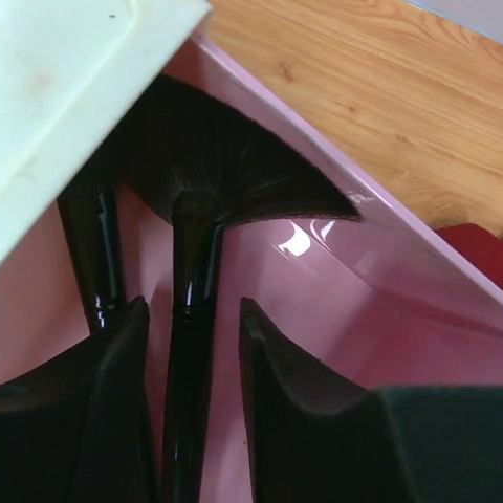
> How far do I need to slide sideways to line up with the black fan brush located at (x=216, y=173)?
right 0.7 cm
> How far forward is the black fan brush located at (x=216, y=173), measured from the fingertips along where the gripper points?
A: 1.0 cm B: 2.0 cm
B: 2.0 cm
